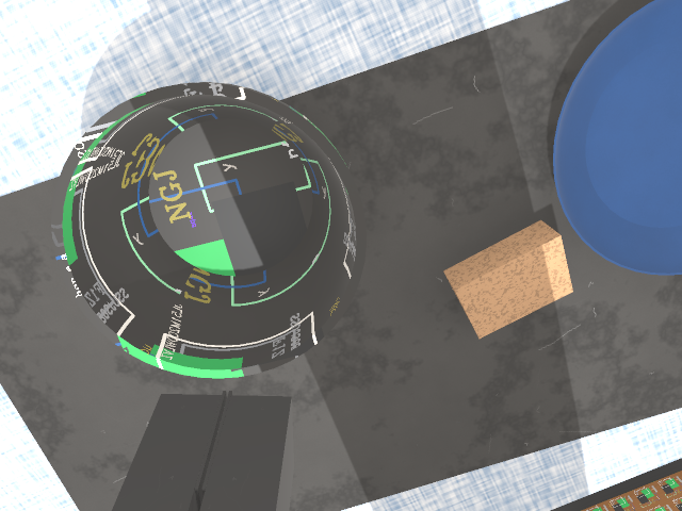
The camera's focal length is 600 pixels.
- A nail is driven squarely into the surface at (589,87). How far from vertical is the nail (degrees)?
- 31°
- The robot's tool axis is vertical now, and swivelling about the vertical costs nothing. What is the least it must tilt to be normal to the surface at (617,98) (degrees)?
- 0°
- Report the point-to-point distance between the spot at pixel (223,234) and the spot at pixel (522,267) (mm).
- 167 mm
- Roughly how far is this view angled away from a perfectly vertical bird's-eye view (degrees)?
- 20°
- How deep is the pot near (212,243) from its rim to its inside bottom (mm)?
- 73 mm
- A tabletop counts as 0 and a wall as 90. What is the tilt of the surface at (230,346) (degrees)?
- 82°
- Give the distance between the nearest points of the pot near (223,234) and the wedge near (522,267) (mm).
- 67 mm
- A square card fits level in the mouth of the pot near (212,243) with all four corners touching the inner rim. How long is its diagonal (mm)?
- 125 mm
